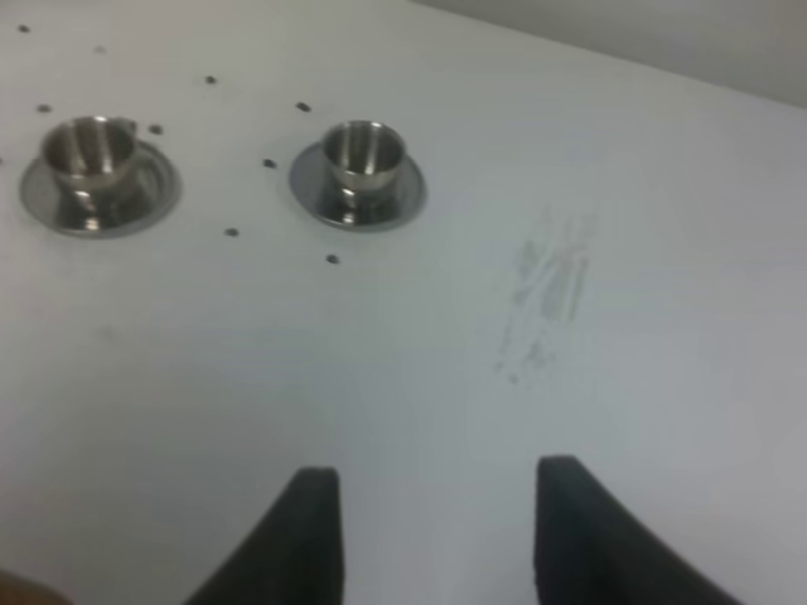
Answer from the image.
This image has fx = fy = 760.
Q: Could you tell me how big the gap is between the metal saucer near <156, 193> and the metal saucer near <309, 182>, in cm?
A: Around 7.3 cm
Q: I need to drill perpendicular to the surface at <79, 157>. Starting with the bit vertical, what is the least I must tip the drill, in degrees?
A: Around 38°
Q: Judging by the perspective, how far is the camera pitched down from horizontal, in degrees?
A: Around 48°
